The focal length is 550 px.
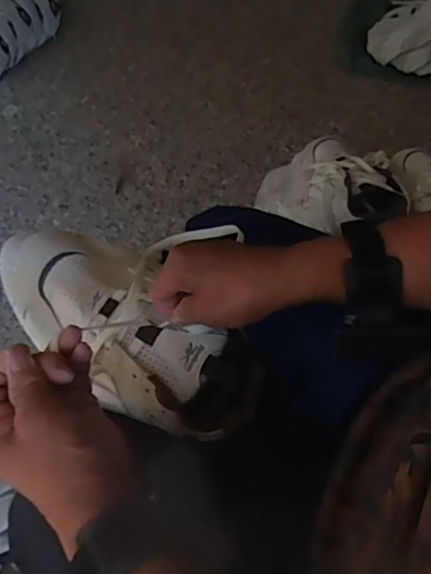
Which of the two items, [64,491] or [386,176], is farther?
[386,176]

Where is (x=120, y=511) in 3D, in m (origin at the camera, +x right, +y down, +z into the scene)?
(-0.053, 0.128, 0.332)

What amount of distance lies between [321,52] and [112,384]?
997 mm

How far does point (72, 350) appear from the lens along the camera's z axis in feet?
1.290

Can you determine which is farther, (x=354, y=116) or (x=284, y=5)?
(x=284, y=5)

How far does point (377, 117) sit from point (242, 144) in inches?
11.00

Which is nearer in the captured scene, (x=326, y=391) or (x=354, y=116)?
(x=326, y=391)

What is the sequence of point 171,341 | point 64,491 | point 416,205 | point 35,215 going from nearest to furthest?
point 64,491 < point 171,341 < point 416,205 < point 35,215

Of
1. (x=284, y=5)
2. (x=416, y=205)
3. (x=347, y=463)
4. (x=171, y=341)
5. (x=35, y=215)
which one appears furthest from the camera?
(x=284, y=5)

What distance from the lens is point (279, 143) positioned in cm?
109.1

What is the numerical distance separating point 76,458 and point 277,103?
0.938 m

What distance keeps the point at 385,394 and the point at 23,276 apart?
0.293 metres

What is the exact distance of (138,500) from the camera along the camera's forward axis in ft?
1.107

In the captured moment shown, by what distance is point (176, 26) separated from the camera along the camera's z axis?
1244 millimetres

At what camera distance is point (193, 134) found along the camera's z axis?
44.48 inches

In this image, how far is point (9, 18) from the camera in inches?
45.91

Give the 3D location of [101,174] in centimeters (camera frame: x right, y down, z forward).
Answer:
(-22.2, -22.6, 109.8)

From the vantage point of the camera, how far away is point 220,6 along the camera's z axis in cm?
128.6

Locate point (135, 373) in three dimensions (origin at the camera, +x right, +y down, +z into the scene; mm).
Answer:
(-59, 64, 428)

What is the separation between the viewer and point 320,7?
126.9 centimetres

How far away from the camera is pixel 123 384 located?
443 millimetres

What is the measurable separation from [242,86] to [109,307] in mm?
858

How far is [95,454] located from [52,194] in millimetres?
828
